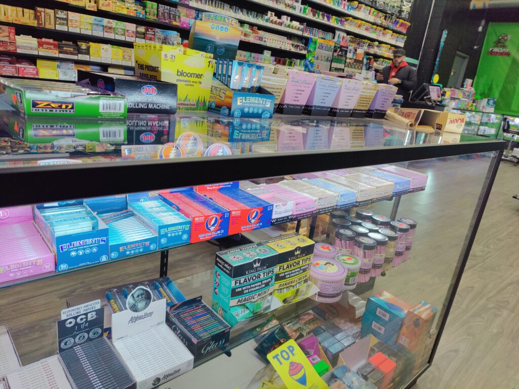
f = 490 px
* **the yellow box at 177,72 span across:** 140 mm
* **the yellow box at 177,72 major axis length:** 205 mm
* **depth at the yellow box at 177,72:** 1106 mm
